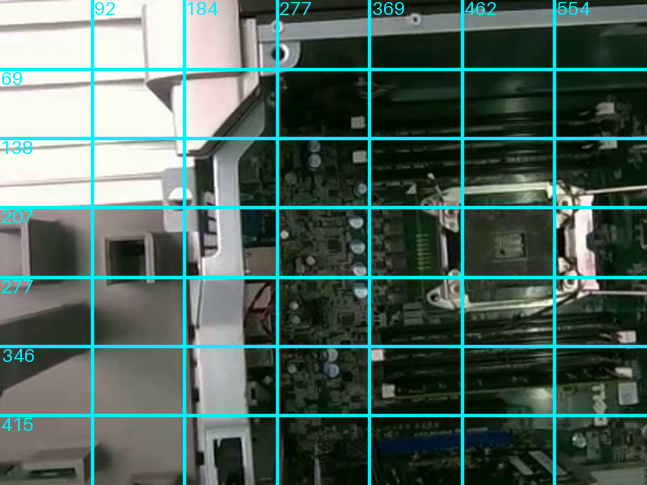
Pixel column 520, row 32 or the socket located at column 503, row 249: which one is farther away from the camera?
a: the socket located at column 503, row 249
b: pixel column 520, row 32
a
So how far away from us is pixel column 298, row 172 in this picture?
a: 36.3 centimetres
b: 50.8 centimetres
a
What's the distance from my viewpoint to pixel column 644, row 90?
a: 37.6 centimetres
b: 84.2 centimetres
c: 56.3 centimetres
a
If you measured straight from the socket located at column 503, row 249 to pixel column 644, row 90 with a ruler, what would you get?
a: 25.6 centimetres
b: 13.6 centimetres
b
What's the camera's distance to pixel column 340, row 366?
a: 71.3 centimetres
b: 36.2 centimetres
b
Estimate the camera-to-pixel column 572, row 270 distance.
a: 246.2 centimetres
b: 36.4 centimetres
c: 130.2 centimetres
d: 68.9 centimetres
b
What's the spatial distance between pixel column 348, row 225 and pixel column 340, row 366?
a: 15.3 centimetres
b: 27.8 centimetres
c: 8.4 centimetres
c
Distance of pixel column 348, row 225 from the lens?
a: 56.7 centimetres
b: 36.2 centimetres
b
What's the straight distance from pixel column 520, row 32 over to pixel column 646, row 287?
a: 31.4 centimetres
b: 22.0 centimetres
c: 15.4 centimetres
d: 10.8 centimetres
b
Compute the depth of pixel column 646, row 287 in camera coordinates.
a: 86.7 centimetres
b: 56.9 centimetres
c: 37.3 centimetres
c
